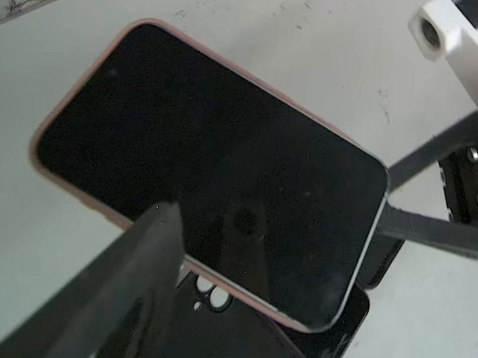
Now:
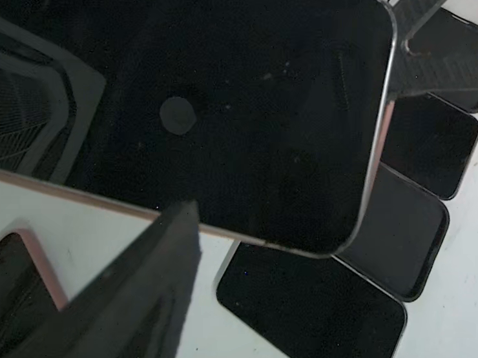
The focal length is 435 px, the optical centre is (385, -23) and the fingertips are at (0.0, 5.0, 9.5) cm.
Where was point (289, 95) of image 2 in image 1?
[316, 211]
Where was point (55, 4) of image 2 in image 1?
[182, 105]
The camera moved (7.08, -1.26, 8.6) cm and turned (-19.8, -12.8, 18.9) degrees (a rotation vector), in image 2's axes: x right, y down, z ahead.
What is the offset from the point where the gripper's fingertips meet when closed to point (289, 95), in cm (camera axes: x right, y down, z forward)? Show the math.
Same point in image 1: (316, 211)
Lens distortion: small
Without the rotation = (316, 211) rotated by (19.8, 12.8, -18.9) degrees = (463, 38)
Disparity in x = 463 - 289 = 174 px
Pixels from centre = 463 - 385 = 78 px
Depth = (focal length × move right - pixels from centre × move ahead) / disparity = (435 × 7.08 - 78 × 8.6) / 174 = (3079.8 - 670.8) / 174 = 2409 / 174 = 13.8 cm
Right of the camera ≈ -3.1 cm
Down from the camera ≈ 3.5 cm
Offset = (right, down, depth) - fingertips = (-3.1, 3.5, 13.8) - (0.0, 5.0, 9.5) = (-3.1, -1.5, 4.3) cm
Between the fingers? no
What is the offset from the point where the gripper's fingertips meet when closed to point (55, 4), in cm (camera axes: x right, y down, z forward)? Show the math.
Same point in image 1: (182, 105)
Lens distortion: small
Without the rotation = (182, 105) rotated by (19.8, 12.8, -18.9) degrees = (320, -13)
Disparity in x = 320 - 55 = 265 px
Pixels from centre = 320 - 385 = -65 px
Depth = (focal length × move right - pixels from centre × move ahead) / disparity = (435 × 7.08 - (-65) × 8.6) / 265 = (3079.8 - (-559)) / 265 = 3638.8 / 265 = 13.7 cm
Right of the camera = (x - centre x) × depth / focal length = (55 - 385) × 13.7 / 435 = -10.4 cm
Down from the camera = (y - centre y) × depth / focal length = (4 - (-23)) × 13.7 / 435 = 0.9 cm
Offset = (right, down, depth) - fingertips = (-10.4, 0.9, 13.7) - (0.0, 5.0, 9.5) = (-10.4, -4.1, 4.2) cm
Between the fingers? no
